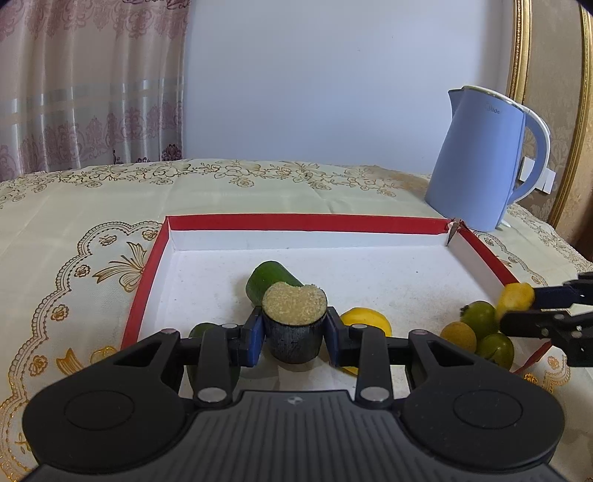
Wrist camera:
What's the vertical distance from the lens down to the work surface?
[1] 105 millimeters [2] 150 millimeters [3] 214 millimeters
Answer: 2
